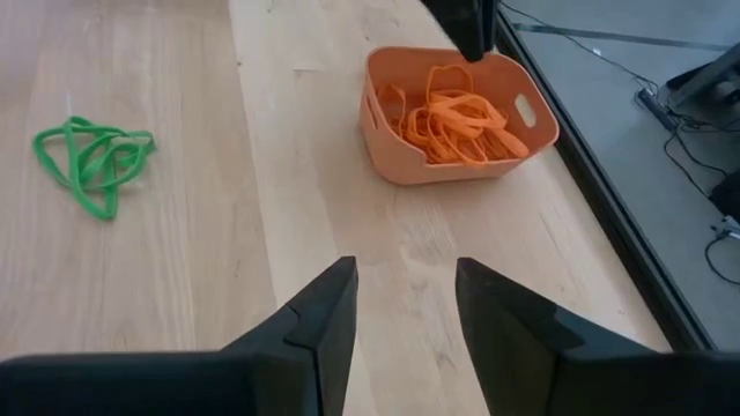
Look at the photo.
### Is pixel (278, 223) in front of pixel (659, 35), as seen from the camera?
Yes.

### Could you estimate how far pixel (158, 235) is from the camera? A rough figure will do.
24 centimetres.

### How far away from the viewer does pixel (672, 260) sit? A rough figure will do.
154 centimetres.

